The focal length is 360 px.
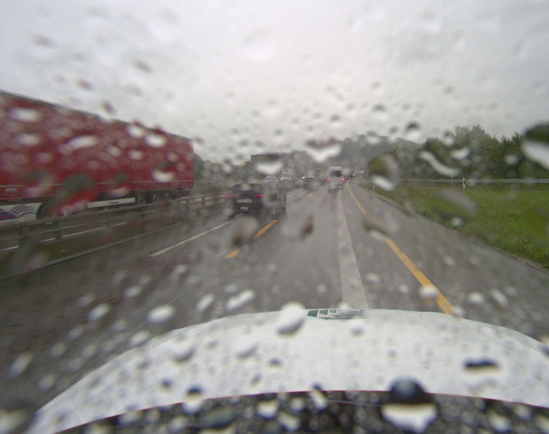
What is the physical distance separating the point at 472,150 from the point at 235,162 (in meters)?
44.1

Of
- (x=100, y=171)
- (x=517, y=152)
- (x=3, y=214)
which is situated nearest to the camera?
(x=3, y=214)

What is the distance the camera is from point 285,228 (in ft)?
35.3

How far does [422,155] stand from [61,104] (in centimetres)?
6276

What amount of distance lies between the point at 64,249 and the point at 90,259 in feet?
1.55

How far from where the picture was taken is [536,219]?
33.6 feet

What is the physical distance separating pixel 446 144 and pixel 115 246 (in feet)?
176

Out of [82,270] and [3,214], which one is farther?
[3,214]

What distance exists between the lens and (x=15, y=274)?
21.3 feet

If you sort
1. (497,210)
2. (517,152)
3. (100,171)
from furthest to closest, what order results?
(517,152)
(100,171)
(497,210)

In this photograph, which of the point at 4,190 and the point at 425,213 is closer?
the point at 4,190

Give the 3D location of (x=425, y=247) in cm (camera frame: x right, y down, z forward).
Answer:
(317, 63, 712)

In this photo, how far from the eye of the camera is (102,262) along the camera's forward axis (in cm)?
908

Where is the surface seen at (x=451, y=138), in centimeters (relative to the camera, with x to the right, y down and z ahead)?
(2719, -1165, 4990)

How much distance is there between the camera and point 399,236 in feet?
28.2

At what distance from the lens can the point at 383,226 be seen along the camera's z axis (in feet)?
34.1

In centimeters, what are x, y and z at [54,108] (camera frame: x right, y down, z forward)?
(-700, -356, 1265)

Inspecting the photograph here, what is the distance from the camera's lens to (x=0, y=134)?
10972 mm

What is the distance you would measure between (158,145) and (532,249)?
56.7 feet

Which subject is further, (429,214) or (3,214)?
(429,214)

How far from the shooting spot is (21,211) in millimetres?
11790

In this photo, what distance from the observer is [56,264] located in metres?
7.27

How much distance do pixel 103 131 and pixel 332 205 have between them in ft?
97.9
